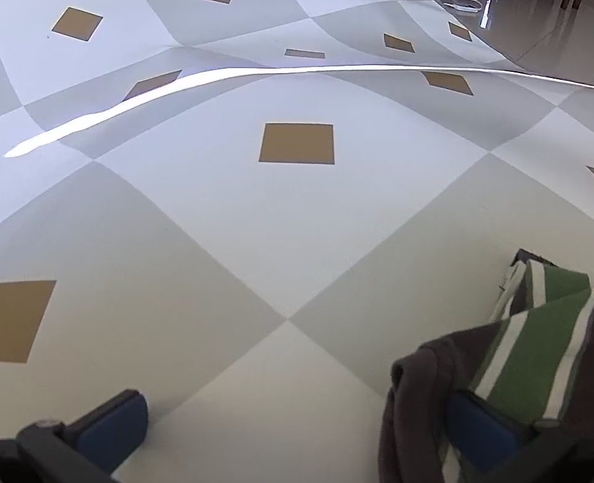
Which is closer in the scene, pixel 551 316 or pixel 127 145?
pixel 551 316

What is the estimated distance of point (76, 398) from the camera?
14.9 cm

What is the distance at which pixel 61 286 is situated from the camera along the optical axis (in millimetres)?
186

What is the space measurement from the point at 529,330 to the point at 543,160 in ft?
0.67

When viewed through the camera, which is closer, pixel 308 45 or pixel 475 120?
pixel 475 120

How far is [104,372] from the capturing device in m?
0.16

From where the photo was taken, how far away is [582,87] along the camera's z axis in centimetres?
46.6

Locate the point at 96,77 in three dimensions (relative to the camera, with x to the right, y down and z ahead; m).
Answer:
(-0.194, -0.165, 0.400)

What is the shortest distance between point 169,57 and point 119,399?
0.40 metres

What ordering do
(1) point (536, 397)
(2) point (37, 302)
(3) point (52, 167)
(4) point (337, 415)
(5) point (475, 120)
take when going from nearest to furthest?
(1) point (536, 397)
(4) point (337, 415)
(2) point (37, 302)
(3) point (52, 167)
(5) point (475, 120)

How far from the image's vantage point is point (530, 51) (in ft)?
4.57

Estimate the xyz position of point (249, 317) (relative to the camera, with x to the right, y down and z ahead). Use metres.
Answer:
(-0.019, 0.031, 0.183)

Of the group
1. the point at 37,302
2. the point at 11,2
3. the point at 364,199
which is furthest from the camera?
the point at 11,2

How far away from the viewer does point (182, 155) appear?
0.26m

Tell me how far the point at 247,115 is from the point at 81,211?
126 millimetres

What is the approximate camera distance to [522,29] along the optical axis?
1581 millimetres

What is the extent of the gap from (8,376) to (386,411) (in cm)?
14.7

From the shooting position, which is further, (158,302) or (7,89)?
(7,89)

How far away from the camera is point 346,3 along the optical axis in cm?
59.7

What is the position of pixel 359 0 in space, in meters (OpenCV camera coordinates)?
(0.092, -0.359, 0.610)

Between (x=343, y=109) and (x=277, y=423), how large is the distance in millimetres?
223

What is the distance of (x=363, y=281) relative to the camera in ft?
0.66

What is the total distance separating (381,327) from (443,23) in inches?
26.84
